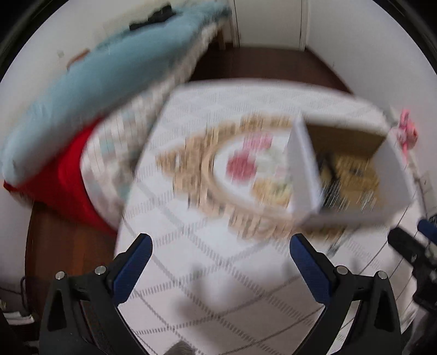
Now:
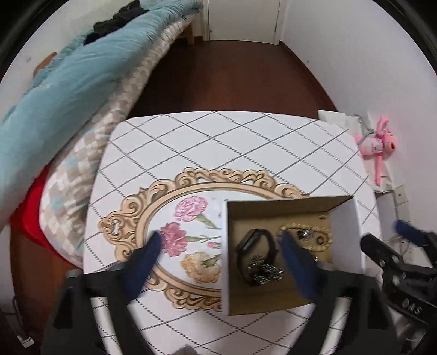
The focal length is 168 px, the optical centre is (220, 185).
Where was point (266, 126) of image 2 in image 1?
[310, 96]
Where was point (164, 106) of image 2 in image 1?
hidden
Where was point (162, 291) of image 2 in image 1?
[227, 222]
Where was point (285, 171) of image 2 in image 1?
hidden
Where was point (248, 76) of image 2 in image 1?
[280, 77]
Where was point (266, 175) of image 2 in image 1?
hidden
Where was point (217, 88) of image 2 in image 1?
hidden
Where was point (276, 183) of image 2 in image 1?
hidden
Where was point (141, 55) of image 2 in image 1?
[189, 44]
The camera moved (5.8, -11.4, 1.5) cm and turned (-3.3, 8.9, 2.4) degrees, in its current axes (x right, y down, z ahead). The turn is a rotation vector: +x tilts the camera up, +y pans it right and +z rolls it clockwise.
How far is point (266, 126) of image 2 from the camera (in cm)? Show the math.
Match in image 1: (310, 96)
Lens distortion: too large to triangulate
Estimated depth: about 29.5 cm
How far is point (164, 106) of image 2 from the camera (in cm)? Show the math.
Match in image 1: hidden, so can't triangulate
Estimated depth: about 93.5 cm
